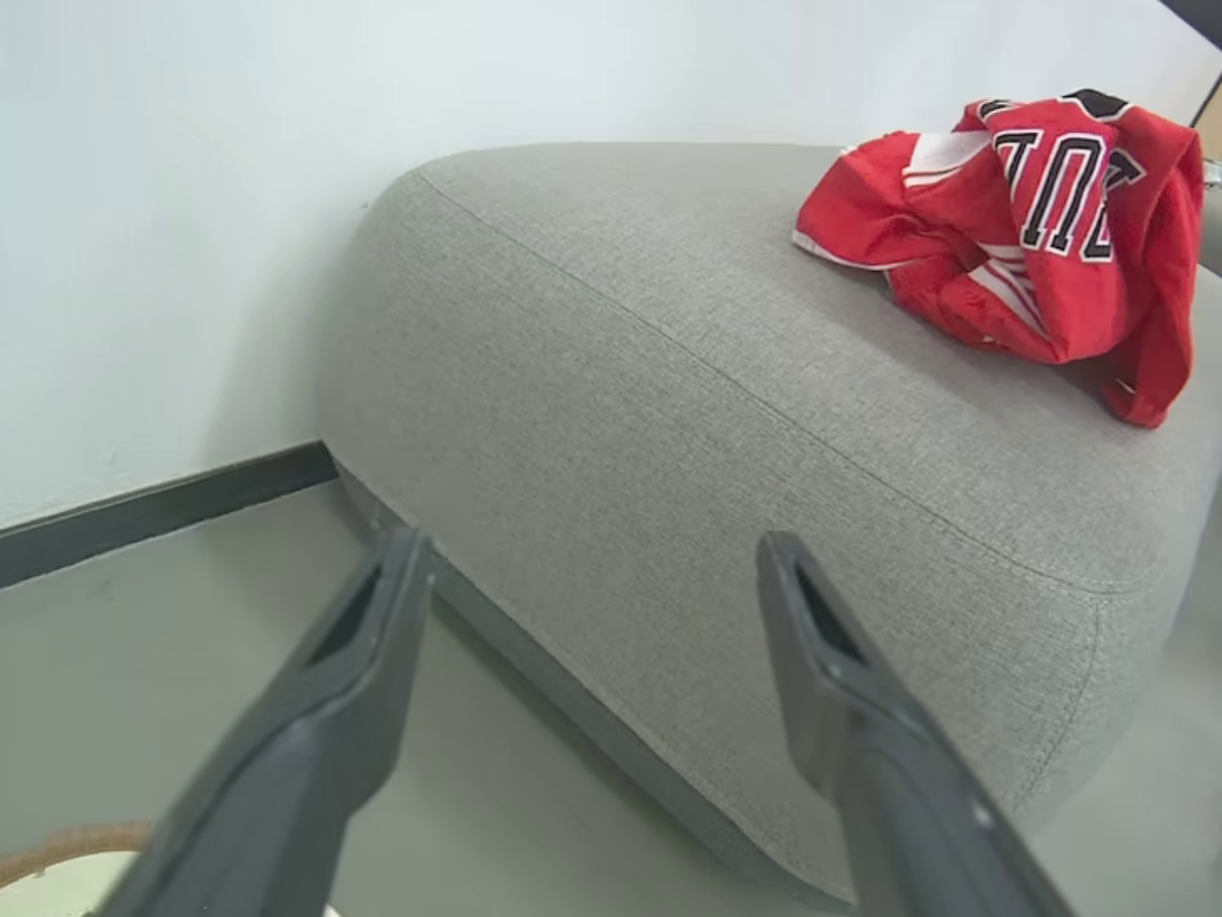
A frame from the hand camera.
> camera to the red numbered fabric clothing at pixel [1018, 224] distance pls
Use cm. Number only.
39.7
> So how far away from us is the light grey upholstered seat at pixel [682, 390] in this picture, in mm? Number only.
419
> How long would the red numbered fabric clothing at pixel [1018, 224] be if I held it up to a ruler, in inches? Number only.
7.5
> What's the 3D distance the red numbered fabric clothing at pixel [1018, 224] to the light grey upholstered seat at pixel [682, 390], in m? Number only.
0.184
